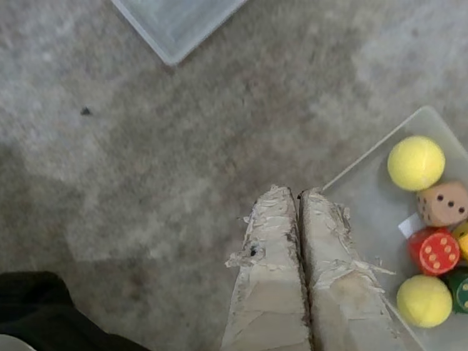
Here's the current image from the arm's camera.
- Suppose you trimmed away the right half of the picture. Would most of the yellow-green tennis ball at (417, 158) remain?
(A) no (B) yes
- (A)
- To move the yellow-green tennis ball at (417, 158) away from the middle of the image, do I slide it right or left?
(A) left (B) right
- (B)
